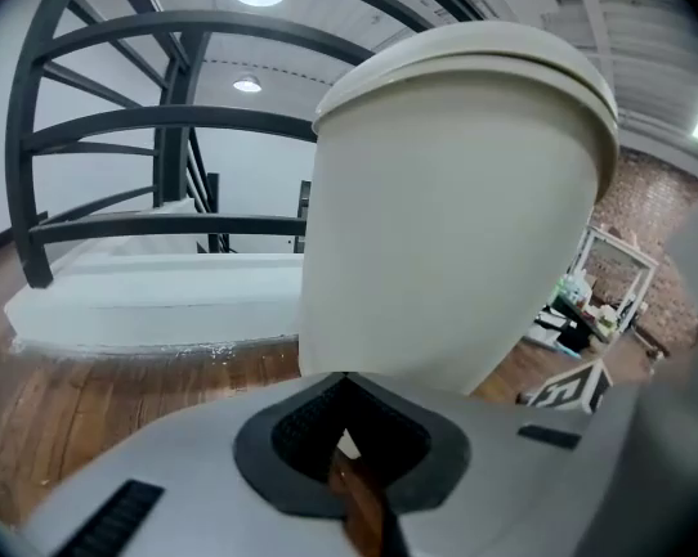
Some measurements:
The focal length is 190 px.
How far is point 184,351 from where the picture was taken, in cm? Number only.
28.1
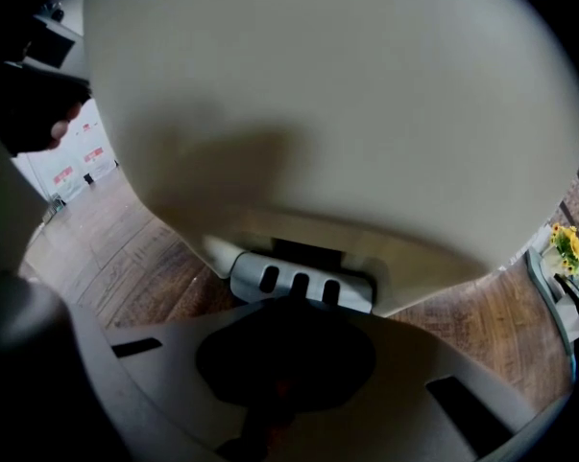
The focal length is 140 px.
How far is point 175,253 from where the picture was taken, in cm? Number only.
14.7
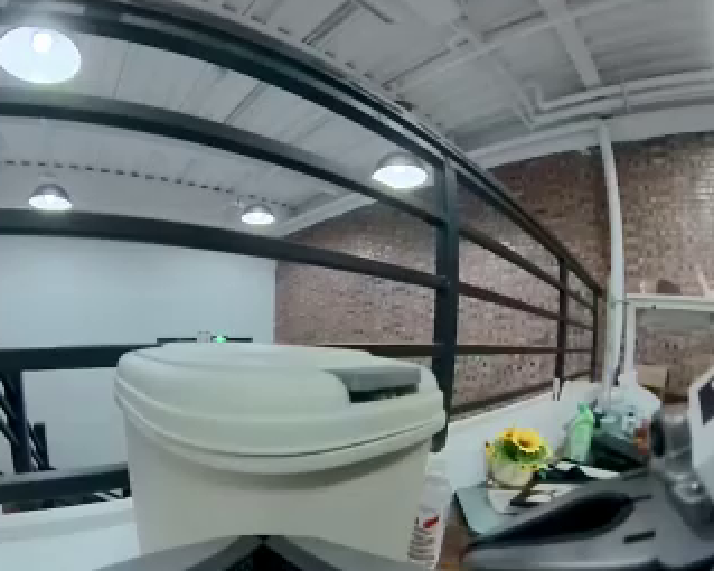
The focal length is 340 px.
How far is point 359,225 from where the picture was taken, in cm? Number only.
473.5
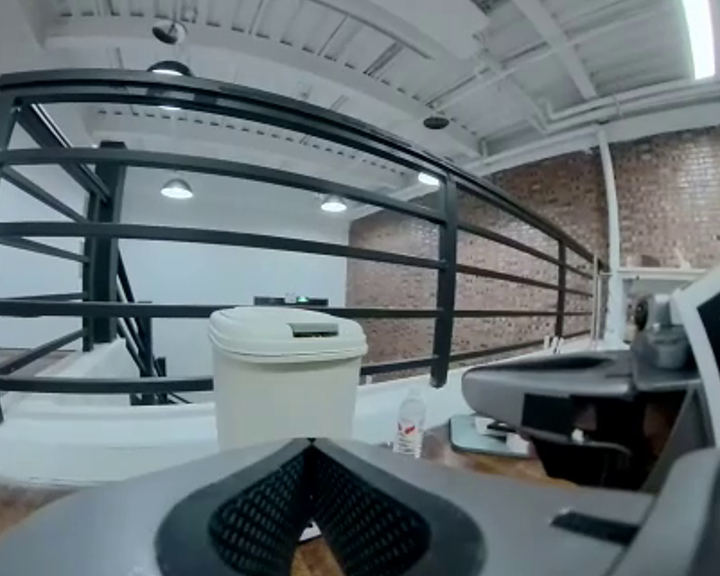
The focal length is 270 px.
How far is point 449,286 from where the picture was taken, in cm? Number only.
102.1
